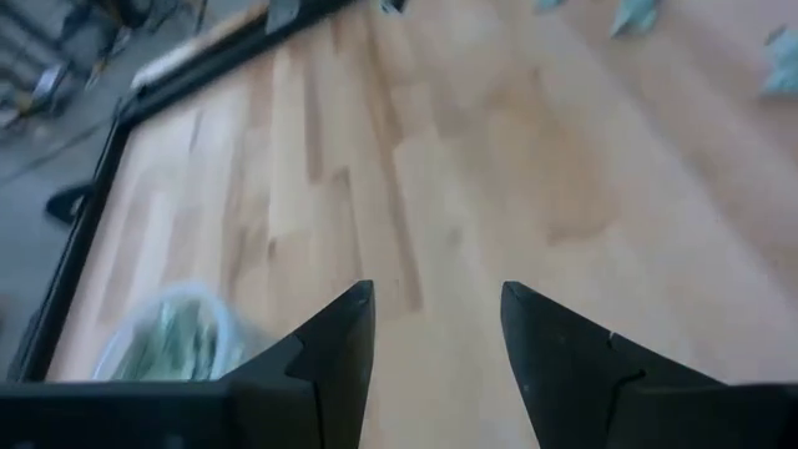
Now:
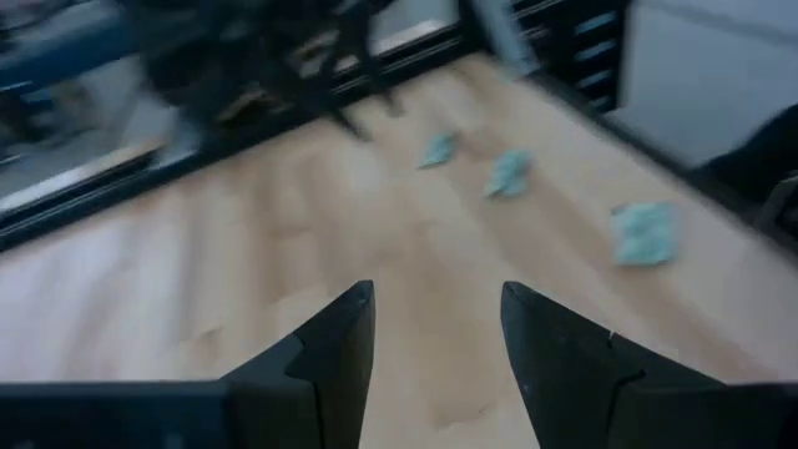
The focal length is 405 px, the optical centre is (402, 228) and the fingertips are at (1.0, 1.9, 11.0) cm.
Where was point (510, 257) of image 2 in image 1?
[637, 99]
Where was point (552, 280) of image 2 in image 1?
[682, 123]
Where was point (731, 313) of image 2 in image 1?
out of view
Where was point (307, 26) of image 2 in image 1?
out of view
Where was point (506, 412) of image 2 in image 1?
[622, 237]
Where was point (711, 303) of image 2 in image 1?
out of view
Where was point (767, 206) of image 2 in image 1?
out of view
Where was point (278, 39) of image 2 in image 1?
out of view
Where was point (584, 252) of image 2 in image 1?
[723, 87]
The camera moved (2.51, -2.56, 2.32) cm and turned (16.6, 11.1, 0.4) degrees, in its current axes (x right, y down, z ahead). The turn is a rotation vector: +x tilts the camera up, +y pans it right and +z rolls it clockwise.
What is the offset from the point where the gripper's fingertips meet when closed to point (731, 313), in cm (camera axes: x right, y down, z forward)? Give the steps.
Same point in image 1: out of view, so can't triangulate
Depth by eye ≈ 22.0 cm
Right of the camera ≈ 18.1 cm
Down from the camera ≈ 4.7 cm
Offset = (right, down, depth) - fingertips = (18.1, 4.7, 22.0) - (1.0, 1.9, 11.0) = (17.1, 2.8, 11.0) cm
Between the fingers? no
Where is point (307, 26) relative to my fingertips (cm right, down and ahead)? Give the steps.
Same point in image 1: out of view, so can't triangulate
Depth by eye ≈ 27.0 cm
Right of the camera = (x - centre x) * depth / focal length = (307 - 402) * 27.0 / 405 = -6.3 cm
Down from the camera = (y - centre y) * depth / focal length = (26 - 228) * 27.0 / 405 = -13.5 cm
Offset = (right, down, depth) - fingertips = (-6.3, -13.5, 27.0) - (1.0, 1.9, 11.0) = (-7.3, -15.4, 16.0) cm
Between the fingers? no
